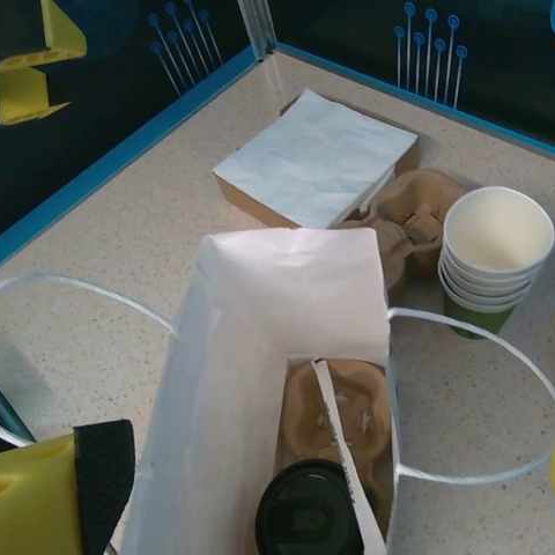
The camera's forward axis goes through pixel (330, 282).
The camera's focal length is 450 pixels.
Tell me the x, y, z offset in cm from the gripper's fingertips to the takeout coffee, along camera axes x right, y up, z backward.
(-1.6, -13.1, -23.4)
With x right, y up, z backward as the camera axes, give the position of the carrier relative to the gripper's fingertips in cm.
(2.3, -9.9, -37.7)
